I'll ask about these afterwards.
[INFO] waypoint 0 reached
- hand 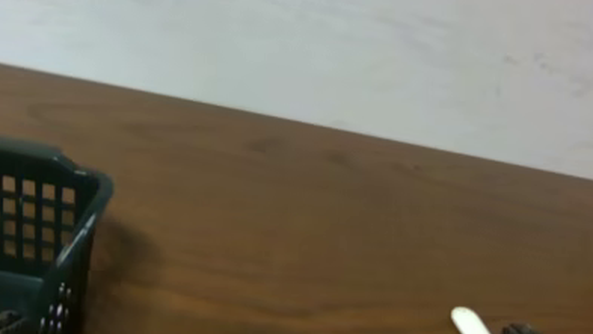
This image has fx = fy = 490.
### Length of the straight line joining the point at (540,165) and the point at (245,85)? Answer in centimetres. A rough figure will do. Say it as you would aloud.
Thirty-nine centimetres.

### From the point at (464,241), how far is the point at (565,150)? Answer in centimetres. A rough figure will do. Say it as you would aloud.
Twenty-seven centimetres.

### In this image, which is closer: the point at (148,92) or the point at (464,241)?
The point at (464,241).

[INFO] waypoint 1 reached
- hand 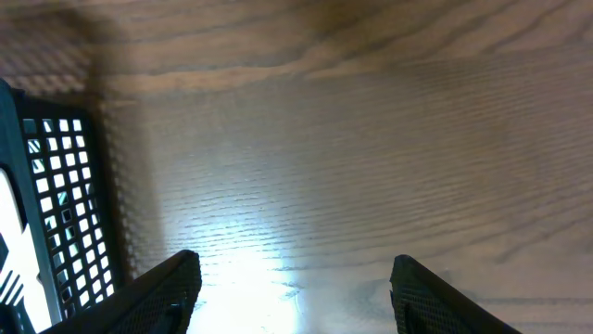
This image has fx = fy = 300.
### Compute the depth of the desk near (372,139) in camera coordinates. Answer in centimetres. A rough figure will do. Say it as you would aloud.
Twenty-five centimetres.

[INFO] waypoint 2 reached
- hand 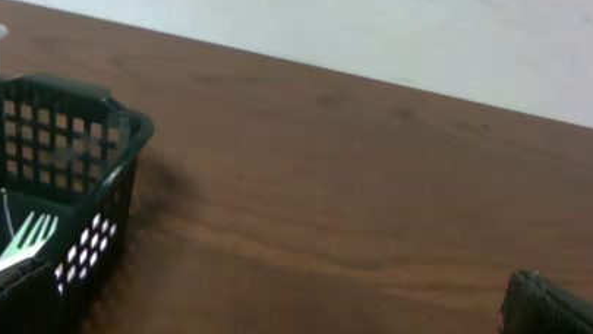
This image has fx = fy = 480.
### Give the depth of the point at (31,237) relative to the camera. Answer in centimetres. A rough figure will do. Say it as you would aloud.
Thirty centimetres.

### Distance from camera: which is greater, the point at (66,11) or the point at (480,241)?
The point at (66,11).

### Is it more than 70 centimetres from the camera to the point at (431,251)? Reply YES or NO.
NO.

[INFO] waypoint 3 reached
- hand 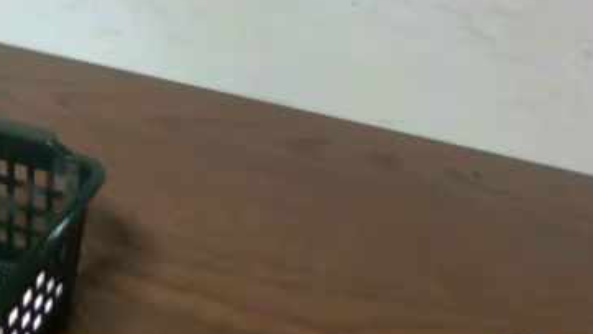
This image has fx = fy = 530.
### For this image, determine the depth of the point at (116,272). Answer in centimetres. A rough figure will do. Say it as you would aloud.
Thirty-three centimetres.

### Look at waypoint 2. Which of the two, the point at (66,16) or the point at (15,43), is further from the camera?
The point at (66,16).

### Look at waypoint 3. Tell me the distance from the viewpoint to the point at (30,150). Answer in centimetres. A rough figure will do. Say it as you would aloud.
Twenty-eight centimetres.

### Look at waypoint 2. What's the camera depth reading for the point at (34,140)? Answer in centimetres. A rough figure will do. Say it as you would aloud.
Thirty centimetres.

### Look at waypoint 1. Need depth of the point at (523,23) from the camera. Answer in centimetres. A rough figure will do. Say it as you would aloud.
Twenty-three centimetres.

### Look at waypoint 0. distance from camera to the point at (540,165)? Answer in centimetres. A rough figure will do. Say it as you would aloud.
Sixty-five centimetres.

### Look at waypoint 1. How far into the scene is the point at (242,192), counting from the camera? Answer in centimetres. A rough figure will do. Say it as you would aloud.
Twenty-six centimetres.

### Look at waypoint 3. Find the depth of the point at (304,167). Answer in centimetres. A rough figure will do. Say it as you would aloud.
Fifty-one centimetres.

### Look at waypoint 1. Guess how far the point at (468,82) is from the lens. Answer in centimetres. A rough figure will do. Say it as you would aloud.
Twenty-four centimetres.

